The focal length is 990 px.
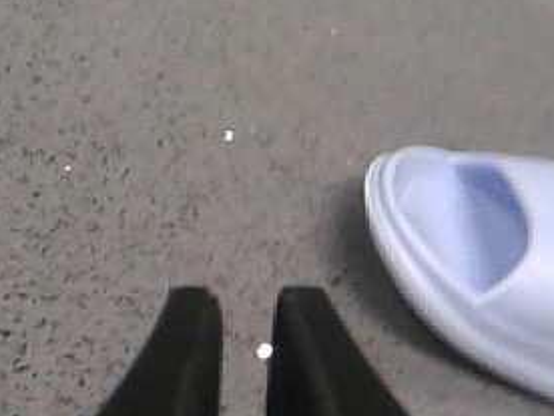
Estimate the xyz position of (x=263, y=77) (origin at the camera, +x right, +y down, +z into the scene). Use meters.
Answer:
(-0.005, -0.054, 0.408)

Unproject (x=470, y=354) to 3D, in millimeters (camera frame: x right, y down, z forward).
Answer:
(60, 45, 317)

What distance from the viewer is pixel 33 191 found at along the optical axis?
298 mm

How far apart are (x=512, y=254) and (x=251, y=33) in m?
0.17

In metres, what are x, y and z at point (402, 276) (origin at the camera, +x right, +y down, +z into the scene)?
(0.038, 0.020, 0.310)

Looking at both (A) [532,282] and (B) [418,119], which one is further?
(B) [418,119]

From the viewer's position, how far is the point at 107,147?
1.079 ft

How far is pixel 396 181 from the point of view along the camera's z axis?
1.096ft

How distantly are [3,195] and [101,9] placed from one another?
0.13 m

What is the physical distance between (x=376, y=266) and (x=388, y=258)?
35mm

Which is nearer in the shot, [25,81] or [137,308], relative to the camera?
[137,308]

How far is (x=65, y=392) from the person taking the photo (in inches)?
9.94

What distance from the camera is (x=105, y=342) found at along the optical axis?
0.27 m

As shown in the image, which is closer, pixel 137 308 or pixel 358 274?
pixel 137 308

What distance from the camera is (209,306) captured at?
0.354 ft

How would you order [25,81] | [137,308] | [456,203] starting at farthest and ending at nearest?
[456,203] → [25,81] → [137,308]

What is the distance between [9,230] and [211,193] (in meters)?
0.08

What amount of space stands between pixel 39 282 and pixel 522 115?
29.4cm

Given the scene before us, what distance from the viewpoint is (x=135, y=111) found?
1.150 ft

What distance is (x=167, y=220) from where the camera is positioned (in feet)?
1.04

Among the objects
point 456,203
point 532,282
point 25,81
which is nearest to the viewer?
point 532,282

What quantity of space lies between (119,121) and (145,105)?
0.057 ft

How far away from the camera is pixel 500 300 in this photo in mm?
309
